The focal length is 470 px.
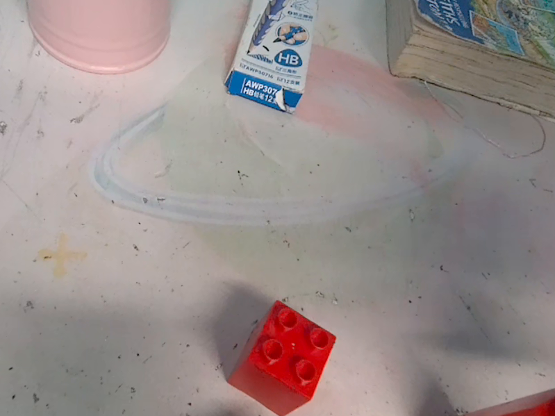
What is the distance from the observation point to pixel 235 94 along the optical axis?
1.062ft

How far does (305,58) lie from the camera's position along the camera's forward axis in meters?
0.339

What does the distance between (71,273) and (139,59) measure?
5.74 inches

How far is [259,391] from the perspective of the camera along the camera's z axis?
0.216 m

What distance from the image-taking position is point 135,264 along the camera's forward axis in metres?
0.242

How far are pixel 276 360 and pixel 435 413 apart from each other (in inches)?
4.32

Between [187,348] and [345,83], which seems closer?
[187,348]

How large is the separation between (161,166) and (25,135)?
81 millimetres

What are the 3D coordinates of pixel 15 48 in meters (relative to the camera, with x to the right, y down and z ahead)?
(-0.169, -0.094, 0.292)

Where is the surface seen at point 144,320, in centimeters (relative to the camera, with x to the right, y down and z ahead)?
(-6.9, 5.5, 22.9)

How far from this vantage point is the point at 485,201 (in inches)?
13.61

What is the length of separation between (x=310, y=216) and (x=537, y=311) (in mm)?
151

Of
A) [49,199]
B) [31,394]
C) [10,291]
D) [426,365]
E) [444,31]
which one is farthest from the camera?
[444,31]

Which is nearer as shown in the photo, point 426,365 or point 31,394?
point 31,394

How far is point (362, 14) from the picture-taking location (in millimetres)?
413

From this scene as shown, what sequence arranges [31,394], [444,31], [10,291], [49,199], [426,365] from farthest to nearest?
[444,31]
[426,365]
[49,199]
[10,291]
[31,394]

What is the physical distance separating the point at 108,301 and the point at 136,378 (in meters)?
0.040

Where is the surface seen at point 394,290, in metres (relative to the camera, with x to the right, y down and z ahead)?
(0.066, 0.048, 0.285)

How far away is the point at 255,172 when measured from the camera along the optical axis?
0.980 ft

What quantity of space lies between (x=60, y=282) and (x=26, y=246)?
0.026 meters

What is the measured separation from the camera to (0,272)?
0.218m

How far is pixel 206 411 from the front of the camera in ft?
0.710

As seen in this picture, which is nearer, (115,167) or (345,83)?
(115,167)
